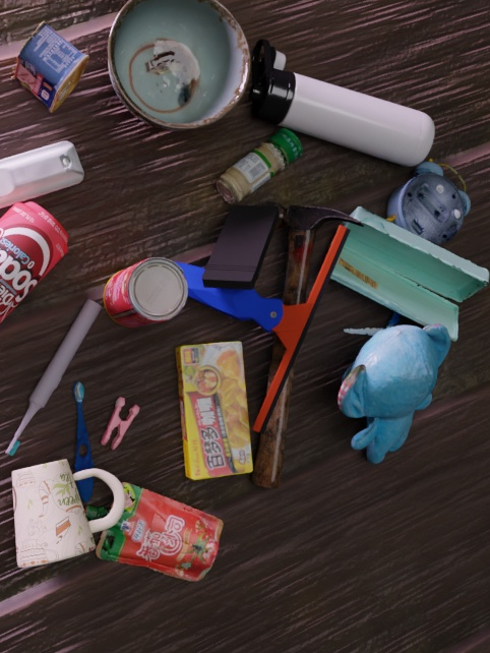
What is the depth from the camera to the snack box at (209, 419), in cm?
106.7
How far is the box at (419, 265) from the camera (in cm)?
111.8
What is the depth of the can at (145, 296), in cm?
100.0
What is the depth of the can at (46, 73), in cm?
100.0
